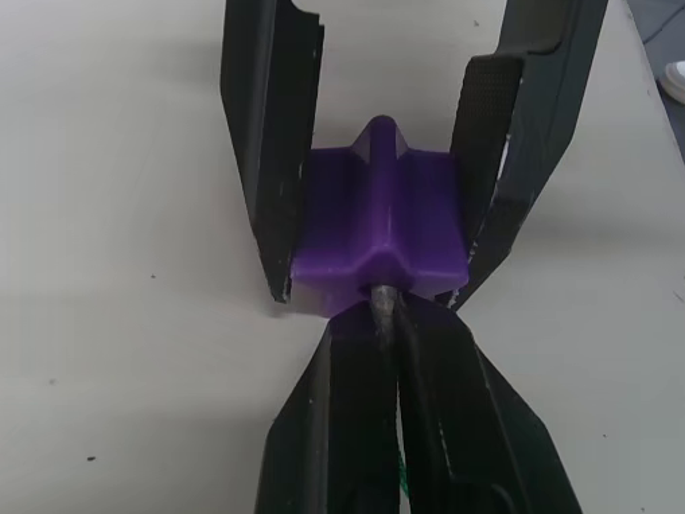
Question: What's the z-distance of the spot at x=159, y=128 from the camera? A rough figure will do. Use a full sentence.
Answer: The distance from the camera to the spot at x=159, y=128 is 13cm.

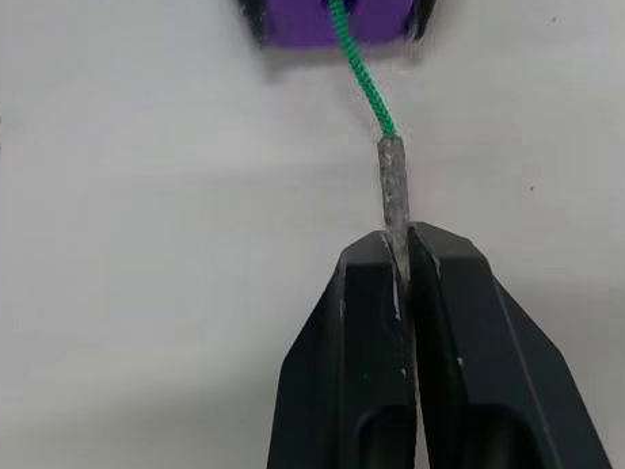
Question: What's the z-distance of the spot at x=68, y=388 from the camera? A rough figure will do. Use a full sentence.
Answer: The distance from the camera to the spot at x=68, y=388 is 10cm.

